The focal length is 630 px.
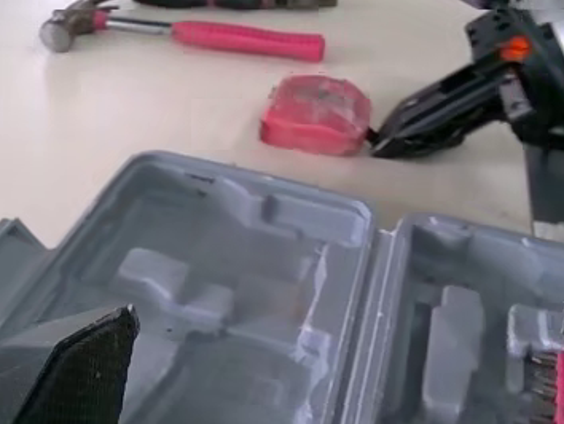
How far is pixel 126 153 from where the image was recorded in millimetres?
338

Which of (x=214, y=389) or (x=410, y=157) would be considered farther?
(x=410, y=157)

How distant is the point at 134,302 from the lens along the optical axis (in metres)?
0.245

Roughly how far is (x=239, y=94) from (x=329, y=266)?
17.2 cm

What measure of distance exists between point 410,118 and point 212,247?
0.138m

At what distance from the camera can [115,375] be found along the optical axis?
0.090 m

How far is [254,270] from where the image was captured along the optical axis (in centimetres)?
27.1

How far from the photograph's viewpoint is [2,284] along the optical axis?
0.227 meters

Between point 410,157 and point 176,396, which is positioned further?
point 410,157

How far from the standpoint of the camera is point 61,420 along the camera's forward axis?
0.228 feet

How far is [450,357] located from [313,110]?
0.586 ft

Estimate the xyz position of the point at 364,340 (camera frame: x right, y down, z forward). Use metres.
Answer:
(0.031, 0.048, 0.231)

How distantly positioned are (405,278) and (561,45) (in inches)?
5.42

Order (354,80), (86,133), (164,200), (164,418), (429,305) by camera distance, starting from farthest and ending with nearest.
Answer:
1. (354,80)
2. (86,133)
3. (164,200)
4. (429,305)
5. (164,418)

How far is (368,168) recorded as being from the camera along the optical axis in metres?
0.351

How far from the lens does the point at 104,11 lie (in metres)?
0.444

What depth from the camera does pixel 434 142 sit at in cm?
35.4

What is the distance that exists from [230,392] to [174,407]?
0.020 m

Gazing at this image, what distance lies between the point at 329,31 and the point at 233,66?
0.096m

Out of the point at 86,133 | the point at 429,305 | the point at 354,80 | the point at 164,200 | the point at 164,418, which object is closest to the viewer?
the point at 164,418

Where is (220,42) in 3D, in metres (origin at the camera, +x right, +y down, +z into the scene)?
(-0.041, -0.113, 0.437)

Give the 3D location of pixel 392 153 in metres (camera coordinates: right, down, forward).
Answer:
(0.063, -0.032, 0.360)

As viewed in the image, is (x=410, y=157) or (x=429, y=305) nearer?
(x=429, y=305)
